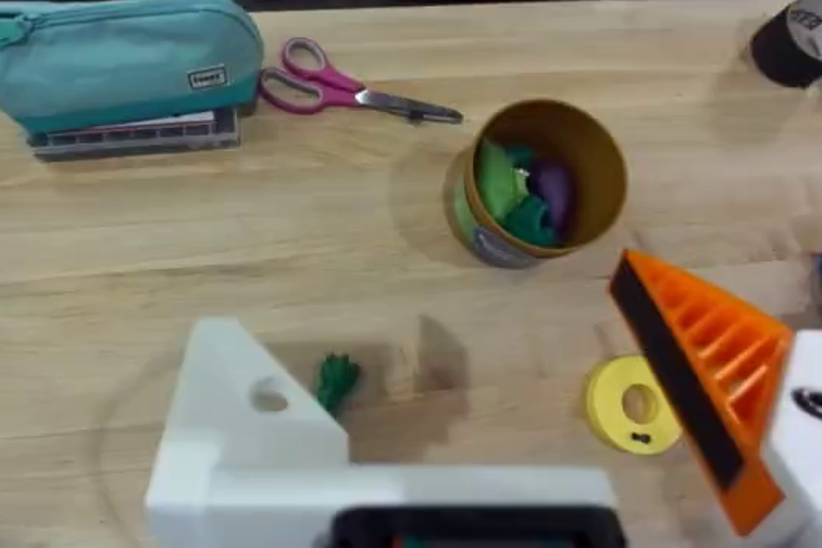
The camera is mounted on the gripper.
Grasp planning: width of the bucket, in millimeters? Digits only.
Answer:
174
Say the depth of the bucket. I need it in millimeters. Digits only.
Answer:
591
